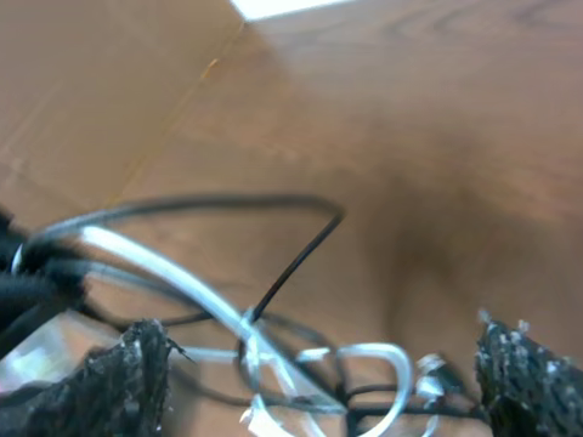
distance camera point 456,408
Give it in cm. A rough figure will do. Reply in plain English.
In camera coordinates, point 456,408 has a depth of 28 cm.
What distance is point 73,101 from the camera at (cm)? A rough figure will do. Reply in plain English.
Measured from the camera, point 73,101 is 82 cm away.
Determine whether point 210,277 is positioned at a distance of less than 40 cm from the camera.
no
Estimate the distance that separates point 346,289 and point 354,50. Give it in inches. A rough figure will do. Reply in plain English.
The 3D distance between point 346,289 and point 354,50 comes to 16 in.
